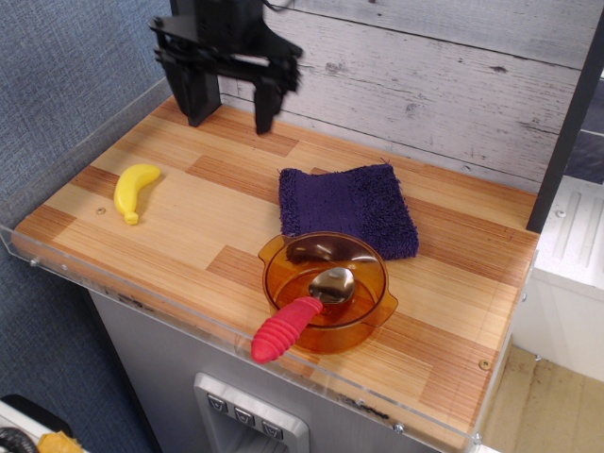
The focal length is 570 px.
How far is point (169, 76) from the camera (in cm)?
38.6
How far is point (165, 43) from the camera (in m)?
0.382
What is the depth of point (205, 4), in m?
0.336
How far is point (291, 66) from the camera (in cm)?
36.3
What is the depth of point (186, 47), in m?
0.384
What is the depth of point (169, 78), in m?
0.387
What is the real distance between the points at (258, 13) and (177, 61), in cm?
6.1
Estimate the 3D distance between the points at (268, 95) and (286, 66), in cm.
2.3
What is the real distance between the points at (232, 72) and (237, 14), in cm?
4.8
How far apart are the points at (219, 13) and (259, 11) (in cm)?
4.2
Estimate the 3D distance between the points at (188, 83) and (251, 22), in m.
0.063
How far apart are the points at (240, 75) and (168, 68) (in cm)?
4.8
